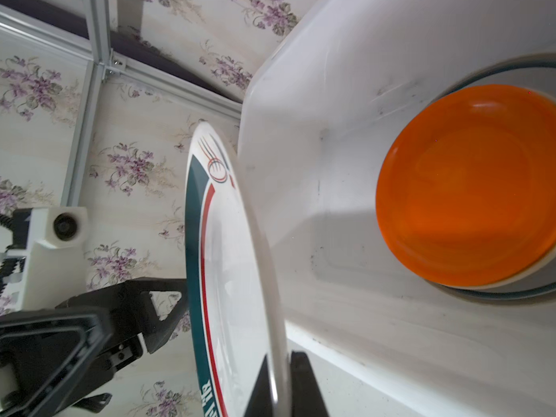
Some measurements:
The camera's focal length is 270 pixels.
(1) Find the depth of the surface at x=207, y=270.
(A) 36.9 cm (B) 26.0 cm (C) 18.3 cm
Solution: C
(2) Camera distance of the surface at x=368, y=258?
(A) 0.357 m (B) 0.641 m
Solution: A
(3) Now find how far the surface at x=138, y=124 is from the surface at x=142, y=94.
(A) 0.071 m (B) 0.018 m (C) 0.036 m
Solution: A
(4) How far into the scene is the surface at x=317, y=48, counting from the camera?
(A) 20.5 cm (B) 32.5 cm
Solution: B
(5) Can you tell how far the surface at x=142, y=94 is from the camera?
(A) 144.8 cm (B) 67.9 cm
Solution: B
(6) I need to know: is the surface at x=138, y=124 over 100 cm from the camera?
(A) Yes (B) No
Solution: B
